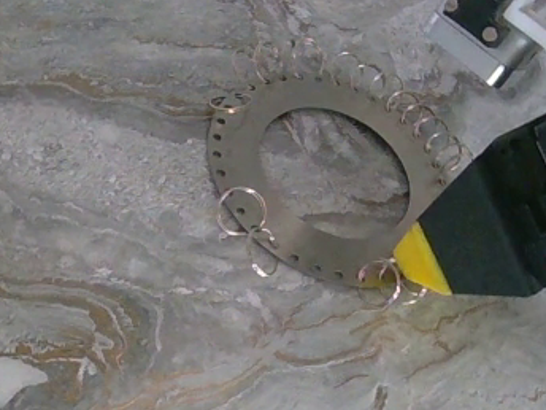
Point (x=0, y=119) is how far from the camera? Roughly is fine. 28 cm
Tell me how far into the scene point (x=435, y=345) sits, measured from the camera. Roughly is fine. 29 cm
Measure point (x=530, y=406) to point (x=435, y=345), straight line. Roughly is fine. 6 cm
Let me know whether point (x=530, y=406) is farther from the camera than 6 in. yes
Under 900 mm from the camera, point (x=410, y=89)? yes
